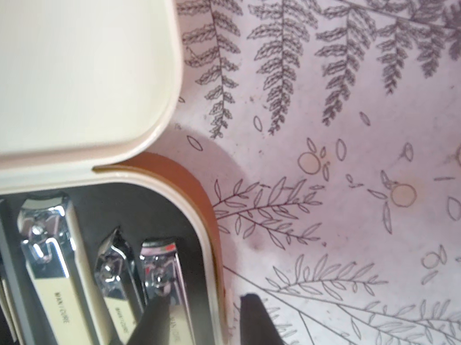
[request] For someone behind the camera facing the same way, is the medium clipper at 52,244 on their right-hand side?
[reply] No
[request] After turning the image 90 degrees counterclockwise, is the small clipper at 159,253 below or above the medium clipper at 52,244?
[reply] Above
